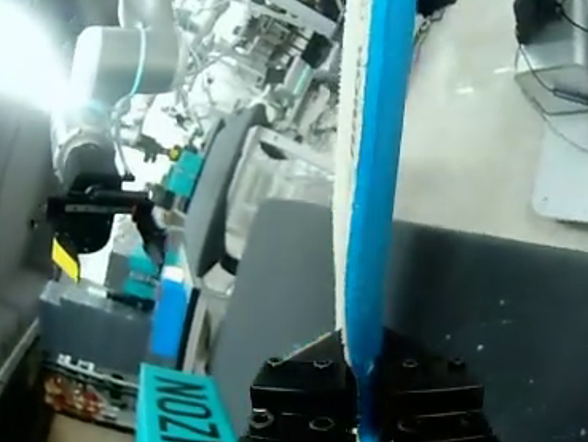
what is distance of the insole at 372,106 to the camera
Roughly 60 millimeters

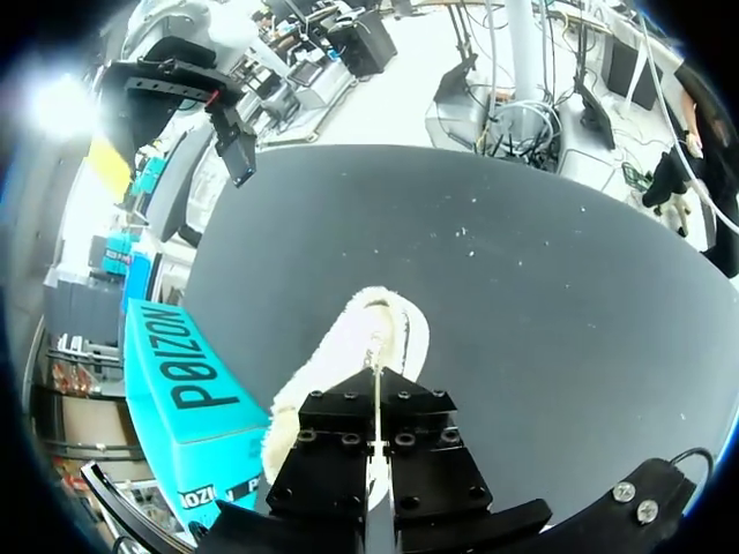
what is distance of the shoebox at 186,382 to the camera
Roughly 242 millimeters

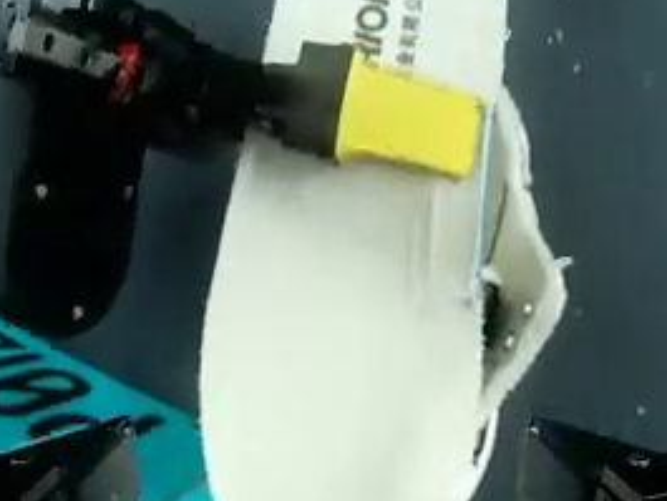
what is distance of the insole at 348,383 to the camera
Roughly 145 millimeters

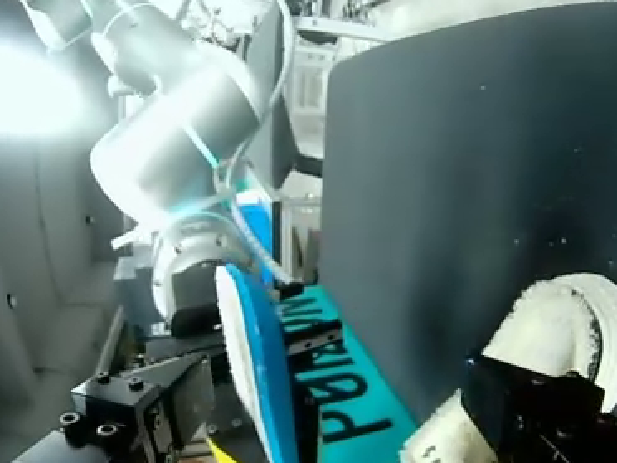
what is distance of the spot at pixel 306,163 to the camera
Roughly 1231 millimeters

